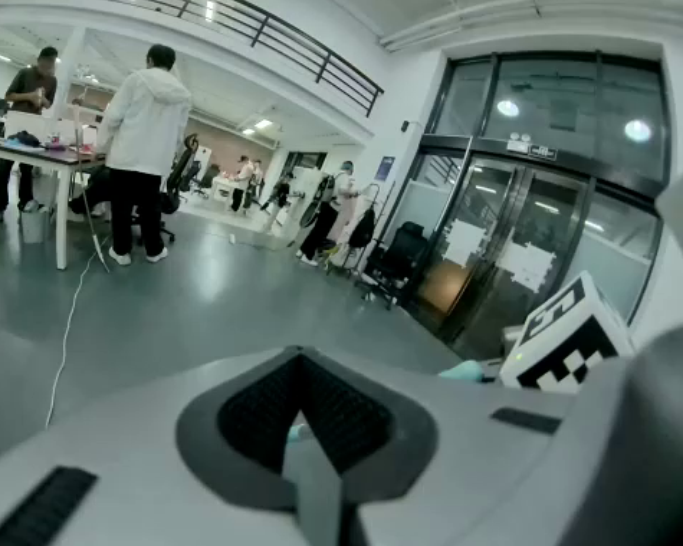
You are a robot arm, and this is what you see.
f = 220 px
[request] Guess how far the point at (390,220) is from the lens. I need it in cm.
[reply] Approximately 378.9 cm.
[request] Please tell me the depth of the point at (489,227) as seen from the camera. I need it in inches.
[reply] Approximately 108.1 in.
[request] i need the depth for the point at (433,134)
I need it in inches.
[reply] Approximately 126.9 in.
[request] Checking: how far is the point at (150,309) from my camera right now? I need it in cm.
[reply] Approximately 105.5 cm.
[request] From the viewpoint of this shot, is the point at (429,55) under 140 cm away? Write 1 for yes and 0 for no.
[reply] 0
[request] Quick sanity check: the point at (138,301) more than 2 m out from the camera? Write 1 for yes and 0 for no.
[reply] 0
